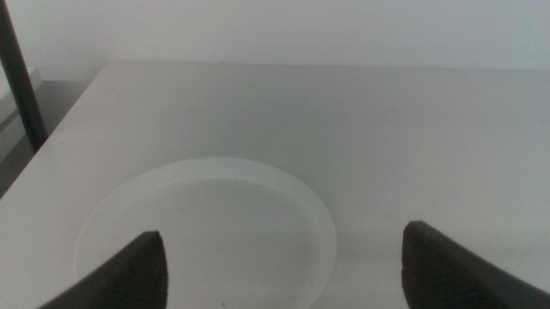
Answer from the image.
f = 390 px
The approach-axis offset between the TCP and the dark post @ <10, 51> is 0.276 m.
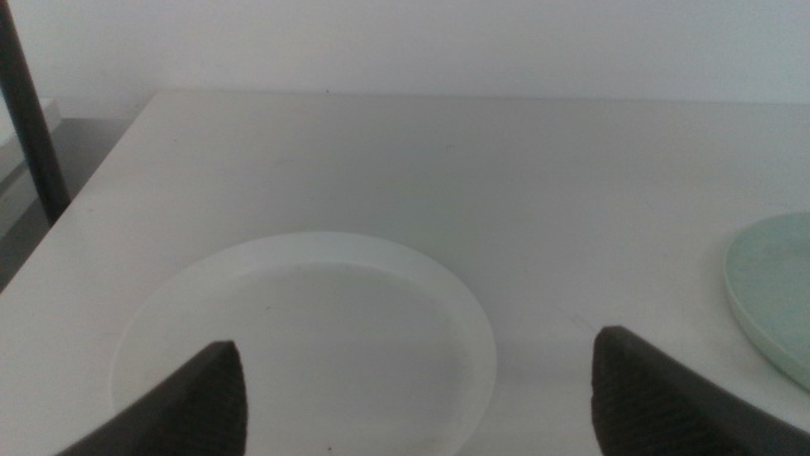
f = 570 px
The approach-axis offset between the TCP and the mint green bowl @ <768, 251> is 0.283 m.
